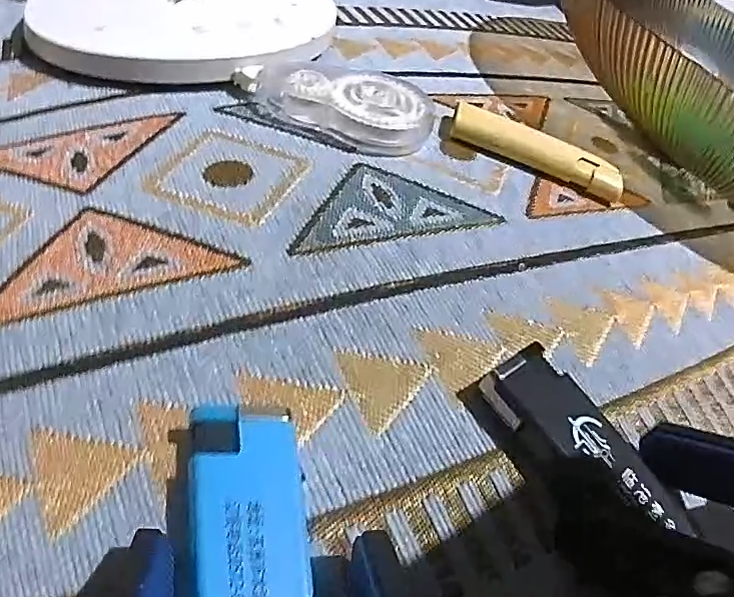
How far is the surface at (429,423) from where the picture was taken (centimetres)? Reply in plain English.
Relative to the camera, the surface at (429,423) sits at a depth of 15.9 cm.
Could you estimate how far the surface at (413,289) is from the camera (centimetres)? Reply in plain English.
The surface at (413,289) has a depth from the camera of 19.1 cm.
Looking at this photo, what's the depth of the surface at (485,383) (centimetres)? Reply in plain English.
In camera coordinates, the surface at (485,383) has a depth of 16.5 cm.
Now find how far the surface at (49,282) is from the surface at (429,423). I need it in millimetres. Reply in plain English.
The straight-line distance between the surface at (429,423) and the surface at (49,282) is 113 mm.
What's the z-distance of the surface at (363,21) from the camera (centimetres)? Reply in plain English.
The surface at (363,21) is at a depth of 33.6 cm.
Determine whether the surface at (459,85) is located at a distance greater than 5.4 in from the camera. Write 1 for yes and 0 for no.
1
